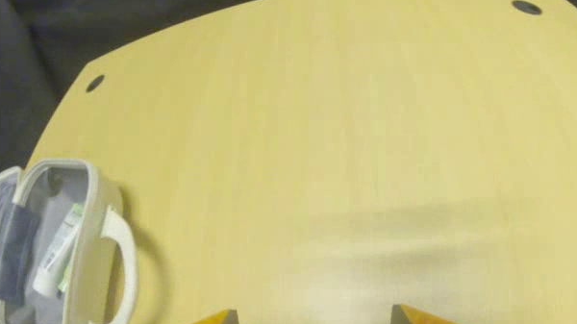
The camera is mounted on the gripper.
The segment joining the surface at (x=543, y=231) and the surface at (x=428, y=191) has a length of 10.7 centimeters.
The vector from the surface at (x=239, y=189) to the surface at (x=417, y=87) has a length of 20.8 centimeters.
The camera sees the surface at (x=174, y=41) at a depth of 49.9 centimeters.
